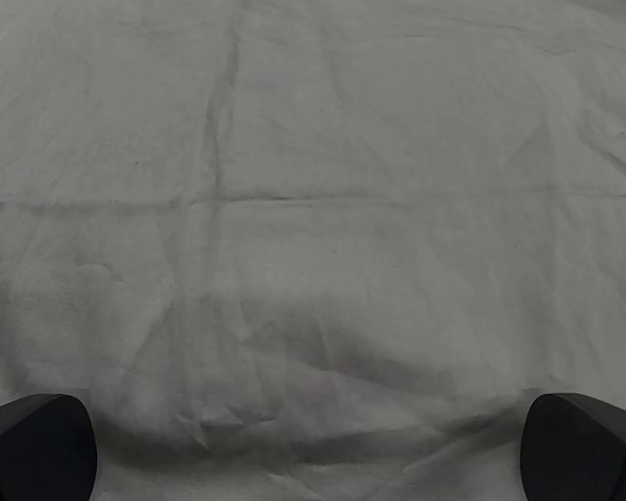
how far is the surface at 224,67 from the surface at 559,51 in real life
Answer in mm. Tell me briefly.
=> Somewhere around 250mm.
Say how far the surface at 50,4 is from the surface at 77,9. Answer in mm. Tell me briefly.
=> I'd say 57mm.
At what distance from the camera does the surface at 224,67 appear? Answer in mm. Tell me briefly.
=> The depth is 190mm.
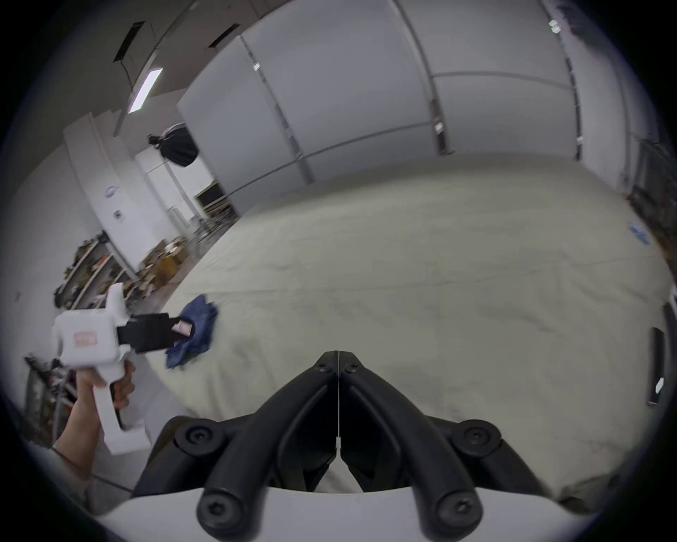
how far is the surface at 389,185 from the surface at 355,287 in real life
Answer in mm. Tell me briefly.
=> Somewhere around 481mm.
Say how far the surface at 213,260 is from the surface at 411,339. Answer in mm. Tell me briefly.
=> I'd say 900mm.
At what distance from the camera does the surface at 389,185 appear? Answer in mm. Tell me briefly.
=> The depth is 691mm.
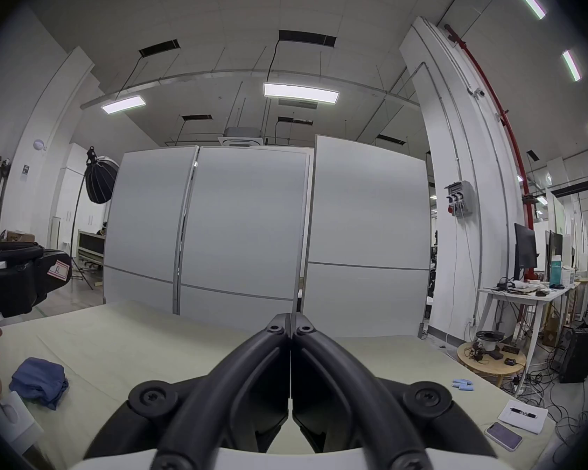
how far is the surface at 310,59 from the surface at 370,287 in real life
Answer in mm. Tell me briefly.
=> Somewhere around 4983mm.
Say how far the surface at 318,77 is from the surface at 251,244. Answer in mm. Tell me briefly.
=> I'd say 3717mm.
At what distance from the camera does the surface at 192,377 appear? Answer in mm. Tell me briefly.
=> The depth is 528mm.
